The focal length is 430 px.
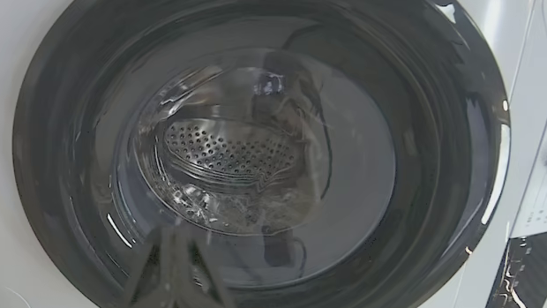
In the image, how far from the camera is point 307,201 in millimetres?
508

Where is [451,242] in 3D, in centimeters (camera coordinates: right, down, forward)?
(17.5, 9.0, 47.7)

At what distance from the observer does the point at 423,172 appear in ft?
1.453

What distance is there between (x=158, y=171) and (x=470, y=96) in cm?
30.7

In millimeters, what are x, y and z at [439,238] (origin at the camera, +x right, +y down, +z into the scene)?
(164, 86, 476)

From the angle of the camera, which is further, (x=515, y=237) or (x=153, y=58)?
(x=515, y=237)

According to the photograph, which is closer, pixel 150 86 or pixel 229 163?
pixel 150 86

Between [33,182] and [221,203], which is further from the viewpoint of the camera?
[221,203]

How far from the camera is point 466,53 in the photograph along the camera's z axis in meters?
0.364

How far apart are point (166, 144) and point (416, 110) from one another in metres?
0.246

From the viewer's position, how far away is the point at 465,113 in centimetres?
39.4

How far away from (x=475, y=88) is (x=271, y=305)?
31.8 cm

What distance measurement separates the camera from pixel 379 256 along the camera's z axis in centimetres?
50.1

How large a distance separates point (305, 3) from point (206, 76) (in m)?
0.118

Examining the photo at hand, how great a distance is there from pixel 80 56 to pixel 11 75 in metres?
0.090

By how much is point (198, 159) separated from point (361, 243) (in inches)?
8.00

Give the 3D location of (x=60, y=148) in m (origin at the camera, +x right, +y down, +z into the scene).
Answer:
(-0.219, -0.007, 0.410)

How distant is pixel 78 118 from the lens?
40.0 centimetres

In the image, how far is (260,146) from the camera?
1.573ft

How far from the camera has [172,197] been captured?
0.500m

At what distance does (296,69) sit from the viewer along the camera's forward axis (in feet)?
1.356
